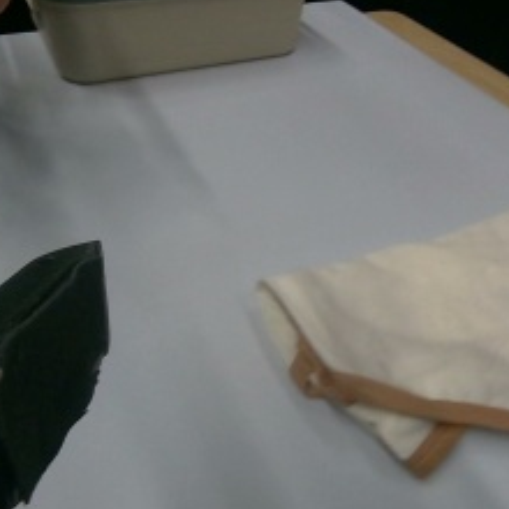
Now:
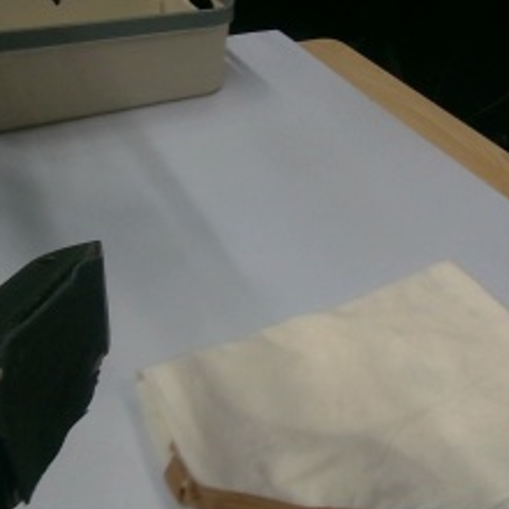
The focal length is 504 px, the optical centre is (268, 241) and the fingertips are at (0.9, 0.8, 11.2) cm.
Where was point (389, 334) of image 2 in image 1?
[485, 263]
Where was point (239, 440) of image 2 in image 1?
[359, 341]
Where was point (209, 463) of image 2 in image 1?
[338, 354]
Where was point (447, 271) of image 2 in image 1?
out of view
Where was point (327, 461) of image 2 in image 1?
[440, 363]
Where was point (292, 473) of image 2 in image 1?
[410, 371]
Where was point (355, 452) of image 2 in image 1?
[465, 357]
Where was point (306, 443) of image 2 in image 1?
[419, 347]
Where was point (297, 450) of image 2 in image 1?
[411, 352]
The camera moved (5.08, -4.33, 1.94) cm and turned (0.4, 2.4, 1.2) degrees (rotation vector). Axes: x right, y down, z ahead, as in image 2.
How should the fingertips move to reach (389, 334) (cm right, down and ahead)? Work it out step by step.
In image 1: (485, 263)
Lens distortion: small
With the camera's turn undone = (485, 263) rotated by (-0.4, -2.4, -1.2) degrees = (461, 262)
Disparity in x = 461 - 389 = 72 px
Pixels from centre = 461 - 268 = 193 px
Depth = (focal length * move right - pixels from centre * move ahead) / disparity = (504 * 5.08 - 193 * 1.94) / 72 = (2560.32 - 374.42) / 72 = 2185.9 / 72 = 30.4 cm
Right of the camera = (x - centre x) * depth / focal length = (389 - 268) * 30.4 / 504 = 7.3 cm
Down from the camera = (y - centre y) * depth / focal length = (334 - 241) * 30.4 / 504 = 5.6 cm
From the fingertips = (right, down, depth) - fingertips = (7.3, 5.6, 30.4) - (0.9, 0.8, 11.2) = (6.4, 4.8, 19.2) cm
Between the fingers? no
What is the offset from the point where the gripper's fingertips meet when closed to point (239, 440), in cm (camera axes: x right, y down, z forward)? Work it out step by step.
In image 1: (359, 341)
Lens distortion: small
With the camera's turn undone = (359, 341) rotated by (-0.4, -2.4, -1.2) degrees = (340, 342)
Disparity in x = 340 - 239 = 101 px
Pixels from centre = 340 - 268 = 72 px
Depth = (focal length * move right - pixels from centre * move ahead) / disparity = (504 * 5.08 - 72 * 1.94) / 101 = (2560.32 - 139.68) / 101 = 2420.64 / 101 = 24.0 cm
Right of the camera = (x - centre x) * depth / focal length = (239 - 268) * 24.0 / 504 = -1.4 cm
Down from the camera = (y - centre y) * depth / focal length = (440 - 241) * 24.0 / 504 = 9.5 cm
From the fingertips = (right, down, depth) - fingertips = (-1.4, 9.5, 24.0) - (0.9, 0.8, 11.2) = (-2.3, 8.7, 12.8) cm
Between the fingers? no
